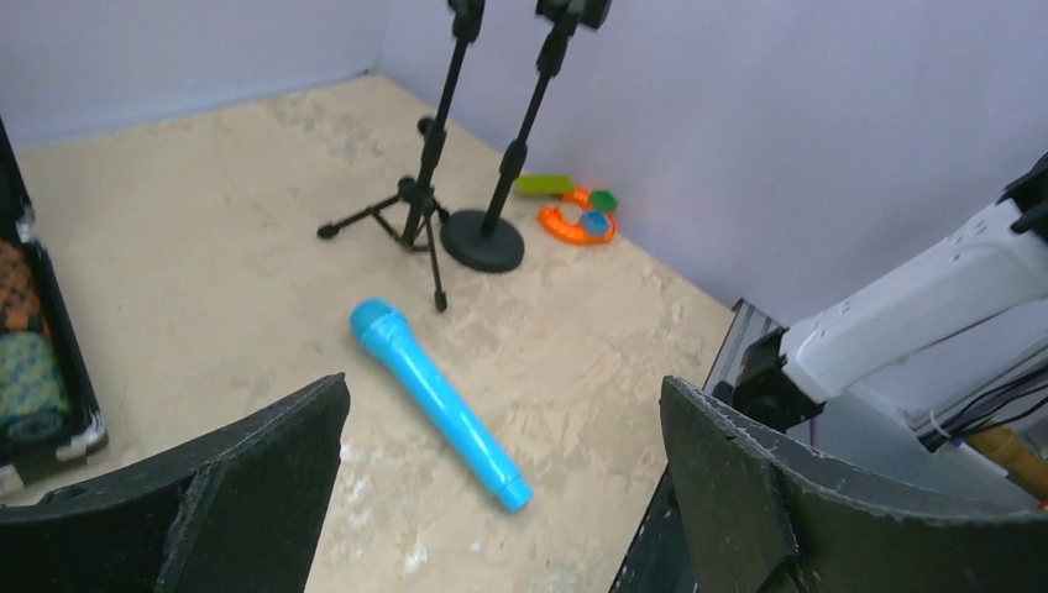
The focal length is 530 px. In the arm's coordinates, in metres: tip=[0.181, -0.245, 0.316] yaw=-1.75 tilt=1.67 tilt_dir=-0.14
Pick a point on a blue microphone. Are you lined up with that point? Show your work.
Blue microphone: at (435, 398)
Going straight down, the gripper lands: below the image
Gap right in the image ≈ 0.014 m
Gap up in the image ≈ 0.193 m
Image right, in the arm's axes = (cos(yaw), sin(yaw)) = (cos(-1.75), sin(-1.75)) = (-0.178, -0.984)
Image up, in the arm's axes = (-sin(yaw), cos(yaw)) = (0.984, -0.178)
Move = gap right × image right + gap up × image up = 0.014 × (-0.178, -0.984) + 0.193 × (0.984, -0.178) = (0.187, -0.048) m
New position = tip + move = (0.181, -0.245) + (0.187, -0.048) = (0.368, -0.293) m
Length of the move = √(0.187² + (-0.048)²) = 0.193 m
Lined up (within 0.02 m)? 0.193 ≥ 0.02, so no
